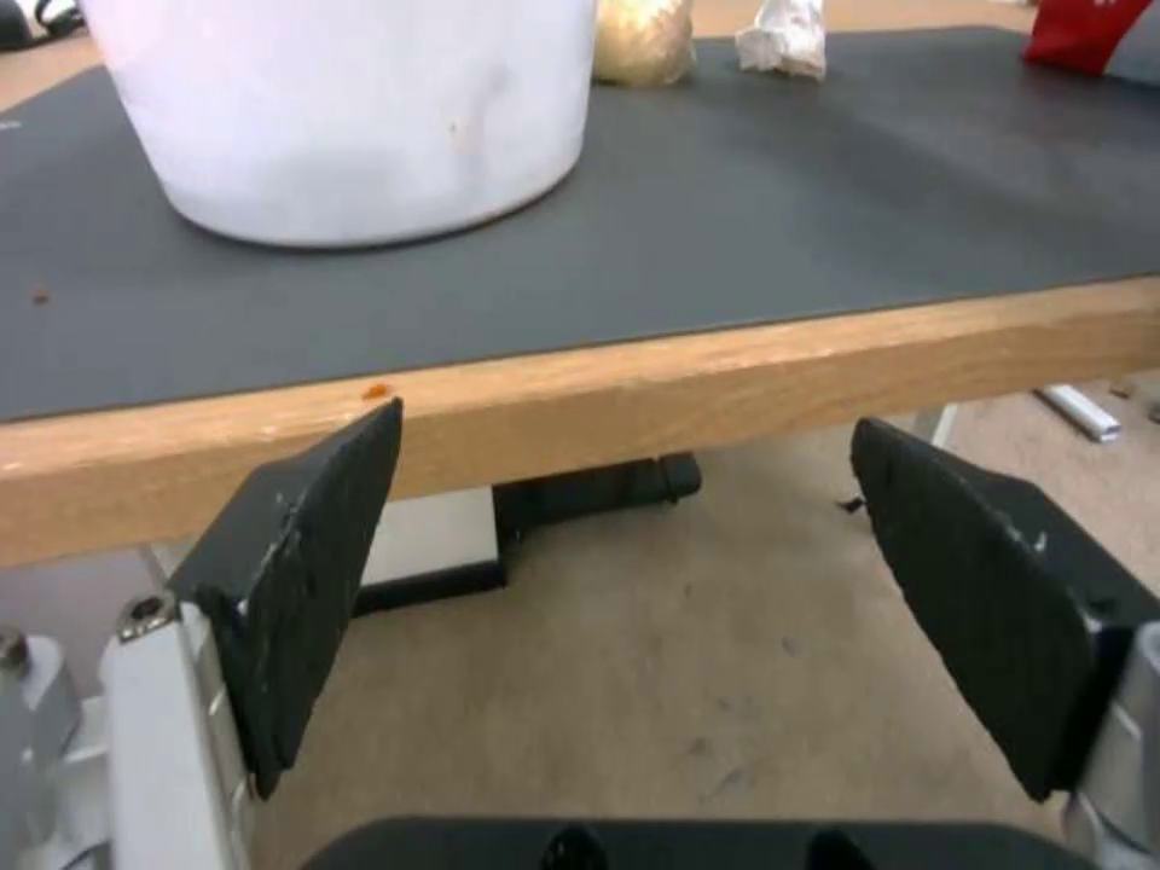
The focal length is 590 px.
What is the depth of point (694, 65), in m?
0.403
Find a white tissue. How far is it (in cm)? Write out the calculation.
Position in the image: (783, 40)
Edge pixels: (735, 39), (824, 39)
Apparent span = 824 − 735 = 89 px
Actual span ≈ 5.9 cm
Distance = focal length × actual span ÷ apparent span = 590 × 5.9 ÷ 89 = 39.1 cm
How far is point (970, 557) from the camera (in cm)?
8.5
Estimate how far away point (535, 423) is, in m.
0.167
